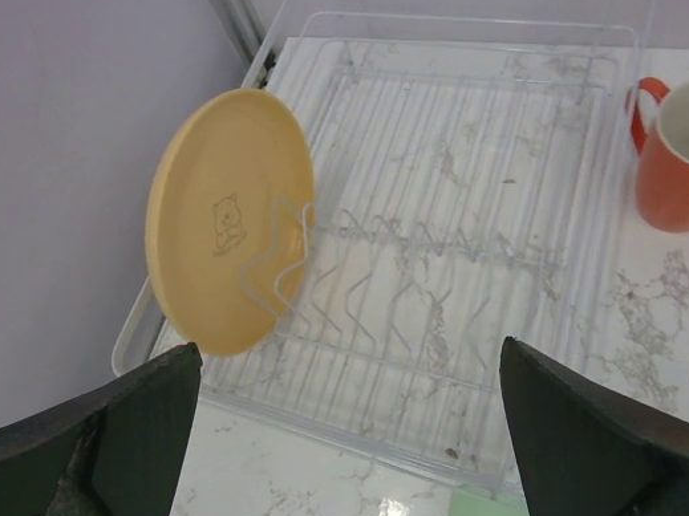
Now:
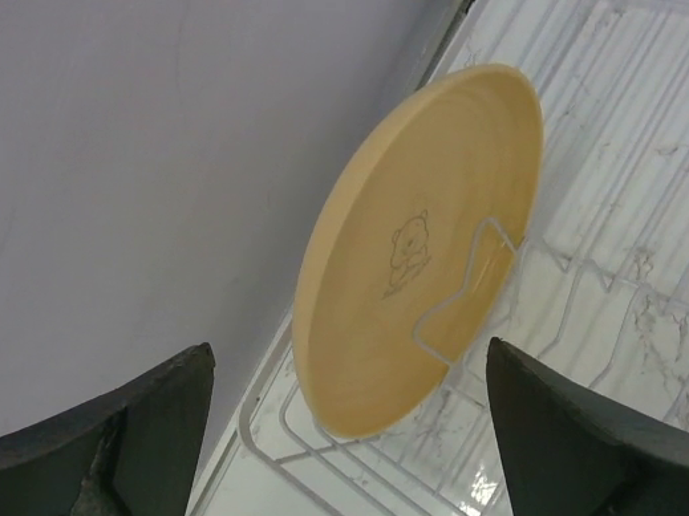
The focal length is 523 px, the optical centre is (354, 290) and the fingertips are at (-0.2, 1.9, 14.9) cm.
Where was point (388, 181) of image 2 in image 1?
[200, 164]
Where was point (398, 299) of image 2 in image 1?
[227, 259]
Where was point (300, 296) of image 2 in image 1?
[149, 249]
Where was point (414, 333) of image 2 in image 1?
[246, 288]
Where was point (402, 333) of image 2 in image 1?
[235, 286]
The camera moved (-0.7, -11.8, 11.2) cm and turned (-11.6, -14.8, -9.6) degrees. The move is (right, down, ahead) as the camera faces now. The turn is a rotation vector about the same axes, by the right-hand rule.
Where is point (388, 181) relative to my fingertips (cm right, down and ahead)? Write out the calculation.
Match in image 1: (200, 164)
Lens distortion: small
With the camera's turn undone = (200, 164) rotated by (11.6, 14.8, 9.6) degrees = (366, 38)
Parallax in y = 38 - 181 = -143 px
Pixels from centre = 38 - 290 = -252 px
Depth = (focal length * move down - pixels from centre * move ahead) / parallax = (523 * (-11.8) - (-252) * 11.2) / (-143) = (-6171.4 - (-2822.4)) / (-143) = -3349 / (-143) = 23.4 cm
Right of the camera = (x - centre x) * depth / focal length = (388 - 354) * 23.4 / 523 = 1.5 cm
Down from the camera = (y - centre y) * depth / focal length = (181 - 290) * 23.4 / 523 = -4.9 cm
Offset = (right, down, depth) - fingertips = (1.5, -4.9, 23.4) - (-0.2, 1.9, 14.9) = (1.7, -6.8, 8.5) cm
Between the fingers? no
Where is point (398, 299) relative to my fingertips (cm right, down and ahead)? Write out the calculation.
Match in image 1: (227, 259)
Lens distortion: small
With the camera's turn undone = (227, 259) rotated by (11.6, 14.8, 9.6) degrees = (378, 142)
Parallax in y = 142 - 299 = -157 px
Pixels from centre = 142 - 290 = -148 px
Depth = (focal length * move down - pixels from centre * move ahead) / parallax = (523 * (-11.8) - (-148) * 11.2) / (-157) = (-6171.4 - (-1657.6)) / (-157) = -4513.8 / (-157) = 28.8 cm
Right of the camera = (x - centre x) * depth / focal length = (398 - 354) * 28.8 / 523 = 2.4 cm
Down from the camera = (y - centre y) * depth / focal length = (299 - 290) * 28.8 / 523 = 0.5 cm
Offset = (right, down, depth) - fingertips = (2.4, 0.5, 28.8) - (-0.2, 1.9, 14.9) = (2.6, -1.4, 13.9) cm
Between the fingers? no
